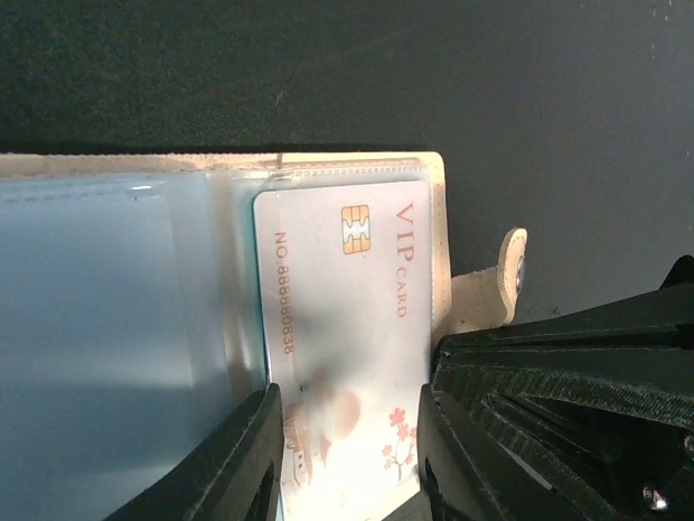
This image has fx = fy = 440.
Does the surface at (255, 410) lie farther from the camera than the white VIP card at pixel (347, 314)? Reply YES or NO.
Answer: NO
Check: the surface at (495, 447) nearer than 3.6 centimeters to camera? Reply YES or NO.
Answer: NO
Tell me the distance from the viewpoint to the surface at (339, 101). Tell me briefly.
Answer: Looks like 10.8 centimeters.
From this vantage point, how far off is the surface at (387, 478)? Answer in a sentence.
Answer: Its depth is about 12.4 centimeters.
Tell me which of the surface at (678, 19) and the surface at (611, 194) is more distant from the lens. Tell me briefly.
Answer: the surface at (678, 19)
